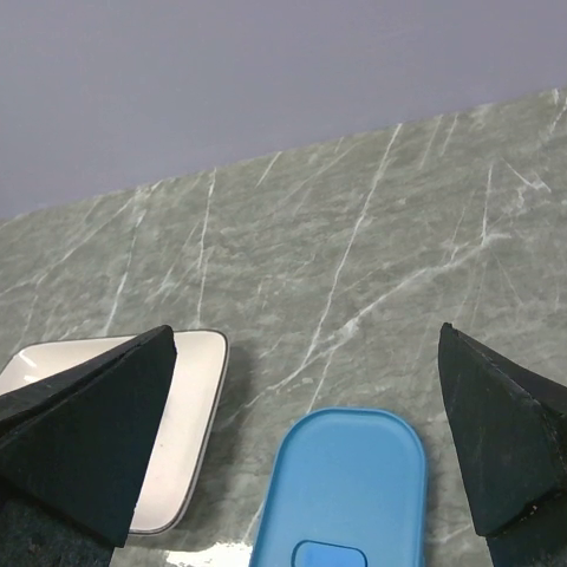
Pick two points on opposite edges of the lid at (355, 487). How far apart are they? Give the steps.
True size ≈ 10.4 cm
Opposite edges: (269, 487), (427, 487)
Size in pixels = 427 - 269 = 158 px
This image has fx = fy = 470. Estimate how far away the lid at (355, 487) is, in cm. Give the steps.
Distance from the camera = focal length · true size / size in pixels = 470 · 10.4 / 158 = 30.9 cm
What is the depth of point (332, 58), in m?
0.486
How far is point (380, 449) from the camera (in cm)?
29.9
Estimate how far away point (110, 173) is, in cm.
64.3
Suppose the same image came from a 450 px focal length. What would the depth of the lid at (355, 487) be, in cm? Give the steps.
Distance from the camera = focal length · true size / size in pixels = 450 · 10.4 / 158 = 29.6 cm
